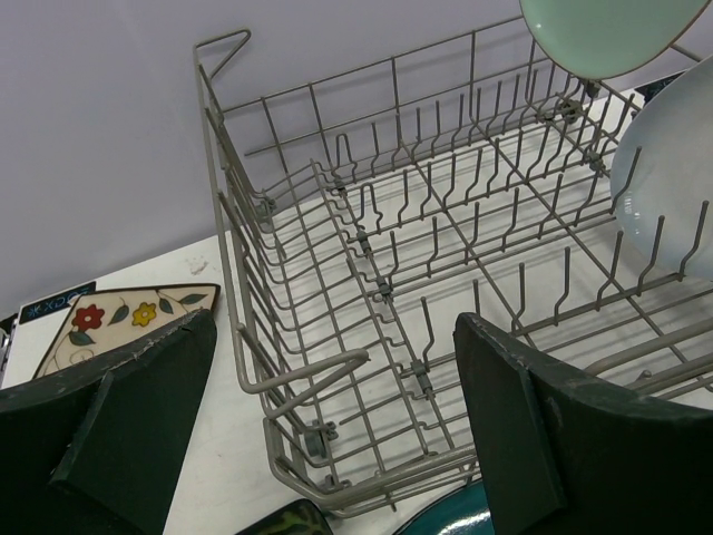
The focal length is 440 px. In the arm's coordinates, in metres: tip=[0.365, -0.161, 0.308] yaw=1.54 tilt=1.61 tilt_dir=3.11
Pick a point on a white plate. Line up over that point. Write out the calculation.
White plate: pixel (668, 156)
Going straight down, the gripper lands at: (391, 498)
Offset right in the picture ≈ 0.294 m
Offset up in the picture ≈ 0.284 m
Picture right, in the arm's axes = (cos(yaw), sin(yaw)) = (cos(1.54), sin(1.54)) = (0.031, 1.000)
Picture up, in the arm's axes = (-sin(yaw), cos(yaw)) = (-1.000, 0.031)
Move = offset right × picture right + offset up × picture up = 0.294 × (0.031, 1.000) + 0.284 × (-1.000, 0.031) = (-0.275, 0.303) m
Target = tip + move = (0.365, -0.161) + (-0.275, 0.303) = (0.090, 0.142) m
Length of the move = √((-0.275)² + 0.303²) = 0.409 m
Already lined up (within 0.02 m)? 0.409 ≥ 0.02, so no
